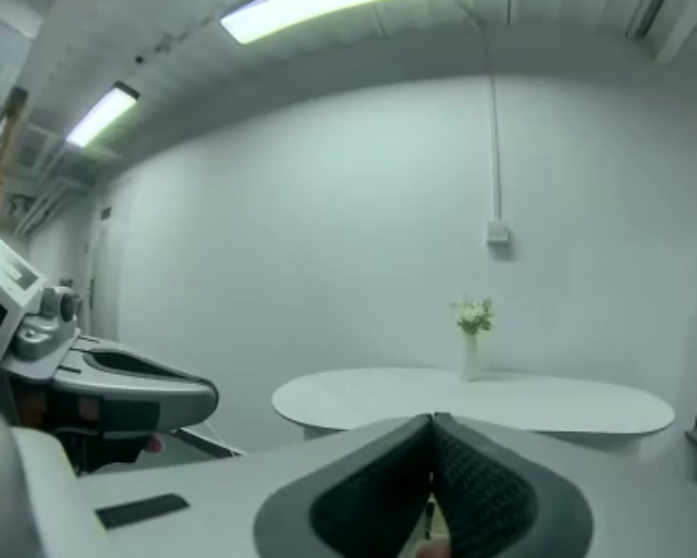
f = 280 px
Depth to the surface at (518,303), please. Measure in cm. 91.6 cm.
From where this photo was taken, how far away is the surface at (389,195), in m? 1.195 m.
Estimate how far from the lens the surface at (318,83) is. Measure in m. 1.454 m.
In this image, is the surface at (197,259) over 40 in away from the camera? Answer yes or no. Yes.
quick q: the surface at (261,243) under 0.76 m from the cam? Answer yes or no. No.
